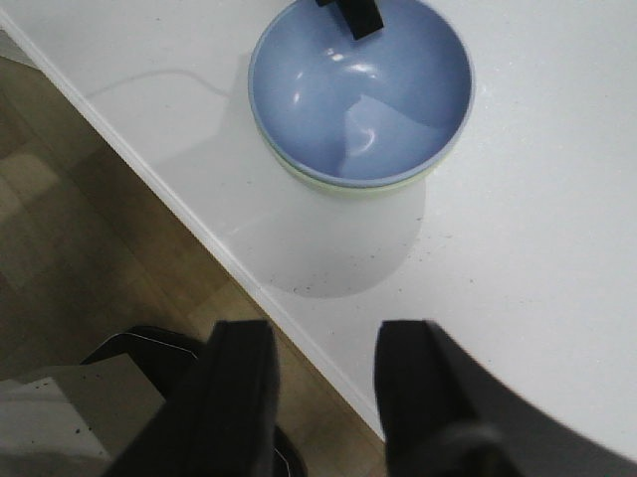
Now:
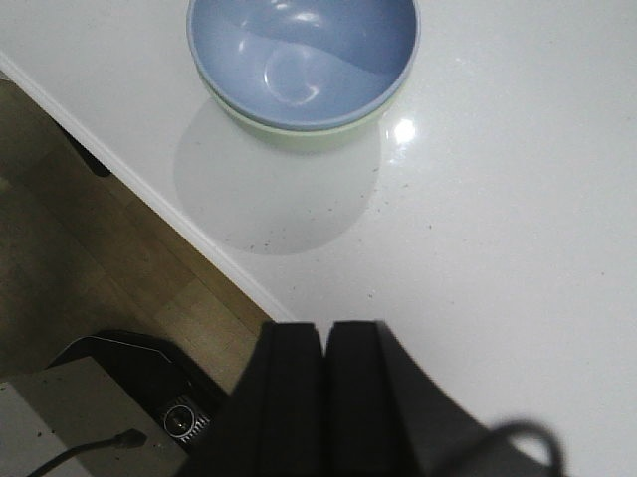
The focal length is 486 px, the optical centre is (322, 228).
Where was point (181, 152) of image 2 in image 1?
[233, 190]
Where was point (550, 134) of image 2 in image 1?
[599, 194]
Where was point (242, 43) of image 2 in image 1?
[298, 94]
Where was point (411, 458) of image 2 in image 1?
on the gripper
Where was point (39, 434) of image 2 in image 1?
[77, 431]
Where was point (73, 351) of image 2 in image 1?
[110, 345]
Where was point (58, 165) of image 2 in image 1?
[106, 163]
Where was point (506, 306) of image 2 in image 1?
[543, 368]
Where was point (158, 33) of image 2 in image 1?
[217, 71]
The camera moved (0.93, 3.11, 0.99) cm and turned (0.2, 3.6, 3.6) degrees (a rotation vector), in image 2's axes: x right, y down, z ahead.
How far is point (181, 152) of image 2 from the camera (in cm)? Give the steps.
Match in image 1: (233, 190)
Lens distortion: small
Without the rotation = (233, 190) rotated by (-0.2, -3.6, -3.6) degrees = (199, 198)
Shift in y = 198 − 152 = 46 px
Pixels from centre = 198 − 228 = -30 px
Depth = (focal length × move down − pixels from centre × move ahead) ÷ shift = (486 × 3.11 − (-30) × 0.99) ÷ 46 = (1511.46 − (-29.7)) ÷ 46 = 1541.16 ÷ 46 = 33.5 cm
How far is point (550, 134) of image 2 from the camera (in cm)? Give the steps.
Match in image 1: (599, 194)
Lens distortion: small
Without the rotation = (599, 194) rotated by (-0.2, -3.6, -3.6) degrees = (557, 181)
Shift in y = 181 − 134 = 47 px
Pixels from centre = 181 − 228 = -47 px
Depth = (focal length × move down − pixels from centre × move ahead) ÷ shift = (486 × 3.11 − (-47) × 0.99) ÷ 47 = (1511.46 − (-46.53)) ÷ 47 = 1557.99 ÷ 47 = 33.1 cm
